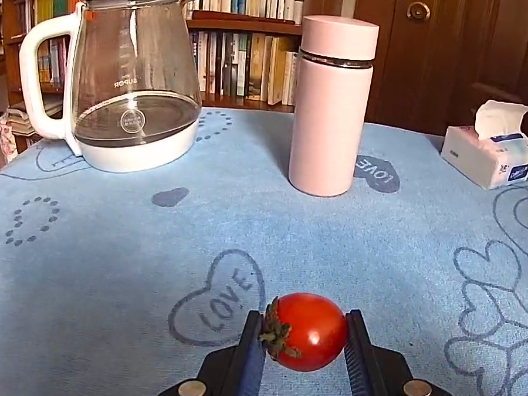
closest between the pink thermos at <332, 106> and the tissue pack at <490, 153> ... pink thermos
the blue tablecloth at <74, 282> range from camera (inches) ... 8.2
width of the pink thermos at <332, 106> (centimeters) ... 6.1
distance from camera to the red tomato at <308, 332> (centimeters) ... 10.6
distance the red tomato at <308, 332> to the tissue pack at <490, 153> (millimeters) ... 367
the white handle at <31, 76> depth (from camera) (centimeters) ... 26.2
